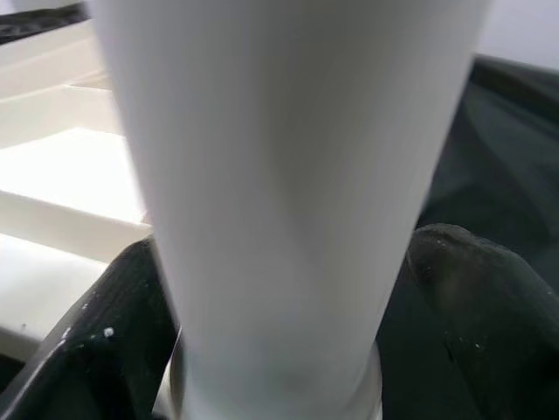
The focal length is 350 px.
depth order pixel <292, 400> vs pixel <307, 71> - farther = Pixel <292, 400>.
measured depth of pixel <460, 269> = 2.9 inches.
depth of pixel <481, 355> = 2.6 inches.
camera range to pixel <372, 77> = 1.8 inches.
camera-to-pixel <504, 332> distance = 2.5 inches.
